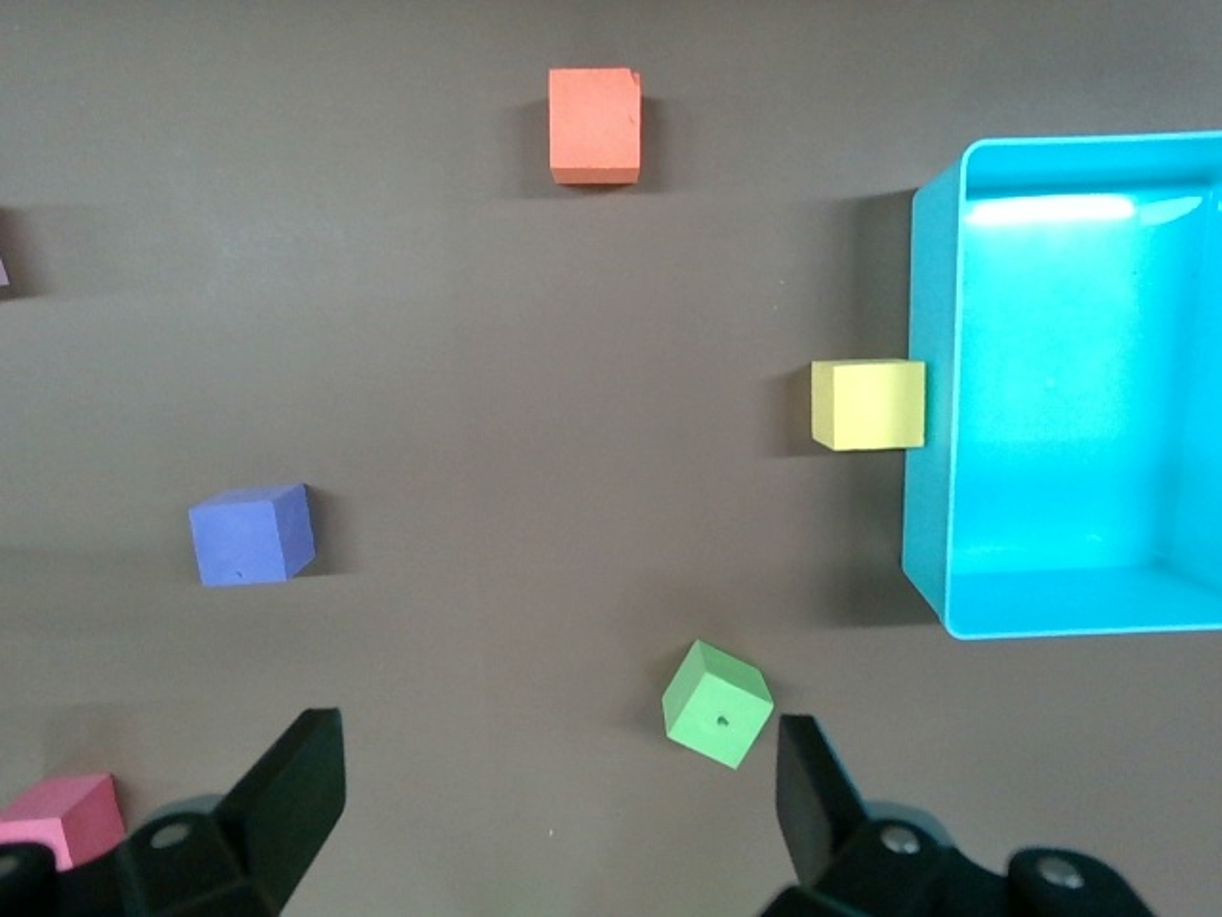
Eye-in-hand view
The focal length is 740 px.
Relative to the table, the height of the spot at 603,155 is 5.8 cm.
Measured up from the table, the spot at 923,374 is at 6.2 cm.
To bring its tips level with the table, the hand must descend 41.9 cm.
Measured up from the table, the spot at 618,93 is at 6.2 cm.
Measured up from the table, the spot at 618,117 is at 6.1 cm.
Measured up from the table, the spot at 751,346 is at 0.0 cm.
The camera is 57.0 cm above the table.
